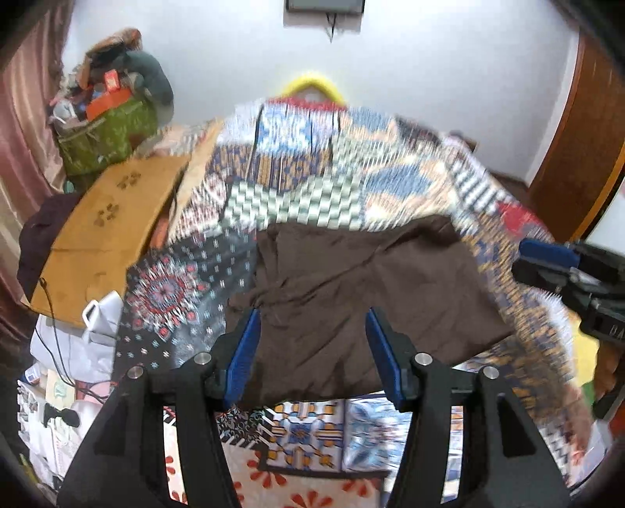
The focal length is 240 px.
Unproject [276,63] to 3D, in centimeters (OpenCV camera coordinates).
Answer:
(-20.7, -105.7, 102.4)

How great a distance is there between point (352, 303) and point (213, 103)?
150.0cm

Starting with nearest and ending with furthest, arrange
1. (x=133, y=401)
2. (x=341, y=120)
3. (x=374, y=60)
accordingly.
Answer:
(x=133, y=401) → (x=341, y=120) → (x=374, y=60)

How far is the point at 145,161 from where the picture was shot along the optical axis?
0.545 metres

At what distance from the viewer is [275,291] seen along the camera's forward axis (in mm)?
221

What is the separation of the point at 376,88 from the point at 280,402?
1.544 metres

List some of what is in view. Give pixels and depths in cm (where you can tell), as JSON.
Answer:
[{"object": "mustard paw-print cloth", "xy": [106, 235]}, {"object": "rumpled dark brown fabric garment", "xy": [352, 297], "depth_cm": 21.4}]

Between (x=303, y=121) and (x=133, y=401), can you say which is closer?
(x=133, y=401)

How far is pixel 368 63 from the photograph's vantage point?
1036 mm

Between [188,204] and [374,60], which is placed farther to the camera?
[374,60]

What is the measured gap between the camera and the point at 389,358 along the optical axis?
0.079 m

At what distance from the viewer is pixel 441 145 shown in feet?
1.937

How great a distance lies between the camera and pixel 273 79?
1.102 m

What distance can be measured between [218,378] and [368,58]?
5.002 feet

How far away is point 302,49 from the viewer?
0.966 metres

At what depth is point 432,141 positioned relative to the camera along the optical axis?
0.592m

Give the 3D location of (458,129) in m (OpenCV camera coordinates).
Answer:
(1.054, -0.892, 1.337)

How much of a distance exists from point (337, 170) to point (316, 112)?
29.2 cm
